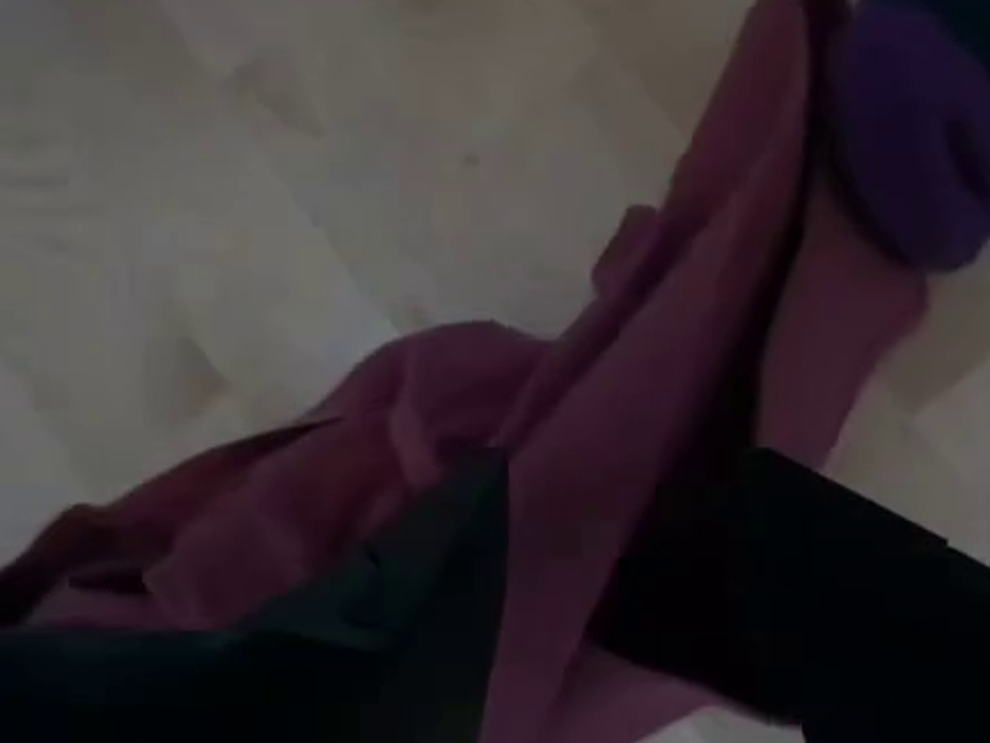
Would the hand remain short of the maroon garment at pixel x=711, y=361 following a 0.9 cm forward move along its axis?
yes
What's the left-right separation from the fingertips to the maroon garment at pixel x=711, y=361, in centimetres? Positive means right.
1.7
